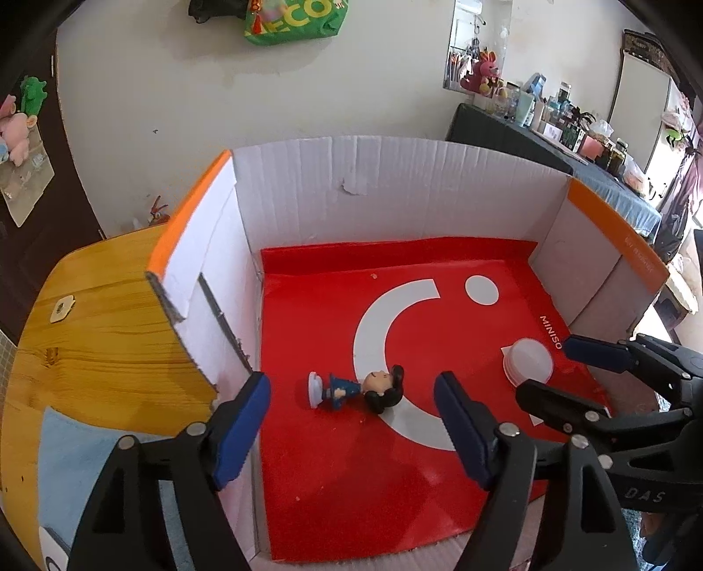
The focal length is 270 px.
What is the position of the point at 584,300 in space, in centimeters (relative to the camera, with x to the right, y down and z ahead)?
(20.5, -0.4, 17.2)

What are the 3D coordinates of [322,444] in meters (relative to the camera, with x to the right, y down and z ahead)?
(-0.016, 0.077, 0.134)

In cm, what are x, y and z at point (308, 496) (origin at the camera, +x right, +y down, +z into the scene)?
(-2.3, 10.0, 11.3)

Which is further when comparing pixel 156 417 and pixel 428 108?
pixel 428 108

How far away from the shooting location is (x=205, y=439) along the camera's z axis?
6.7 cm

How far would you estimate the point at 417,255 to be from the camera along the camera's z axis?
0.218 meters

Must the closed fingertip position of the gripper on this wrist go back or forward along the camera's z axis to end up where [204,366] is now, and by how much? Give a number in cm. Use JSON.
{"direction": "back", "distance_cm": 3.5}

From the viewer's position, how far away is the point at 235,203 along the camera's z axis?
151 millimetres

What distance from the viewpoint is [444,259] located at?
225mm

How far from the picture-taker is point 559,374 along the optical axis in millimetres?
159

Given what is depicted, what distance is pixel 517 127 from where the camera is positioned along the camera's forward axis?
0.707m

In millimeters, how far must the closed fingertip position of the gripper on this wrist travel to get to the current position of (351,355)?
41

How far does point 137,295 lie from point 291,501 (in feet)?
0.753

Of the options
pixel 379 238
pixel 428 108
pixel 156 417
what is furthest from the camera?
pixel 428 108

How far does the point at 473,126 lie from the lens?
0.846 meters

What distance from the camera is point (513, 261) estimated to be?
23.3cm

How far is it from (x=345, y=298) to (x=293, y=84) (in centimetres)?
102.3

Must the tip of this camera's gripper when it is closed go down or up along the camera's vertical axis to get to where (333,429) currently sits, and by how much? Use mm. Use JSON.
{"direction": "down", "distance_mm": 35}

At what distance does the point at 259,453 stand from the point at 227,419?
0.219 feet

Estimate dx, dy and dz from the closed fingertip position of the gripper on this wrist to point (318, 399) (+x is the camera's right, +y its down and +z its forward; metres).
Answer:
(-0.018, 0.017, 0.009)

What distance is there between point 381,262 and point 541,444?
0.176 m

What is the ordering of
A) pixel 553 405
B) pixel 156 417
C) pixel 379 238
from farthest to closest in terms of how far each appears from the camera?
pixel 379 238
pixel 156 417
pixel 553 405

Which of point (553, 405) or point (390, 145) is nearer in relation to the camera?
point (553, 405)

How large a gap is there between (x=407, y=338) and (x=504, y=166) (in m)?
0.152

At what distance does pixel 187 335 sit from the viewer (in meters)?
0.083

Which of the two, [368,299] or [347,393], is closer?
[347,393]

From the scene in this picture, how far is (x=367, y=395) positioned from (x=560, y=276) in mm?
214
